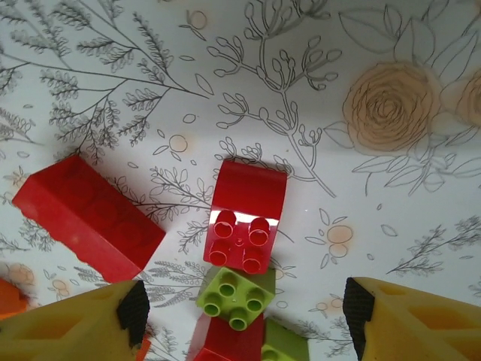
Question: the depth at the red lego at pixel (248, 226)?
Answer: 13.3 cm

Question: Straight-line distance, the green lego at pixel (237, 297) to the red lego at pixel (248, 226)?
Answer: 4.3 cm

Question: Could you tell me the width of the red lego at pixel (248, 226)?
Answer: 3.0 cm

